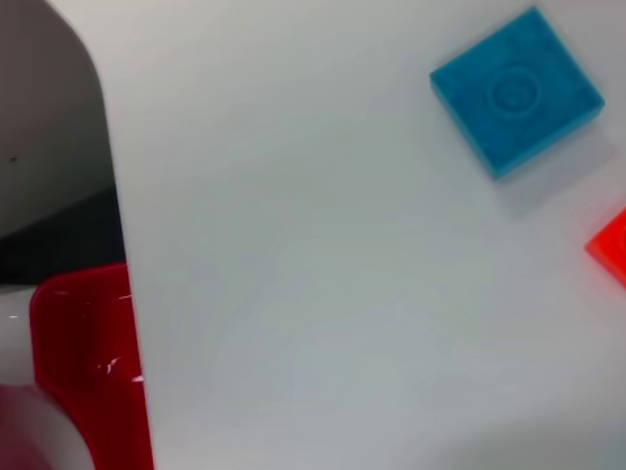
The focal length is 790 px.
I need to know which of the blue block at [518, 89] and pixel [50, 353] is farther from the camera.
Pixel [50, 353].
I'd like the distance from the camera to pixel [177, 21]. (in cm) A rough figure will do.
Approximately 24 centimetres.
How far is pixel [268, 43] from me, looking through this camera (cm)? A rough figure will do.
Approximately 23 centimetres.
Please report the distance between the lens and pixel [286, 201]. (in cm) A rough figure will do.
Approximately 22 centimetres.
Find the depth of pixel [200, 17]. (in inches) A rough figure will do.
Approximately 9 inches.
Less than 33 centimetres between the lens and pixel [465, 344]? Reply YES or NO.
YES.
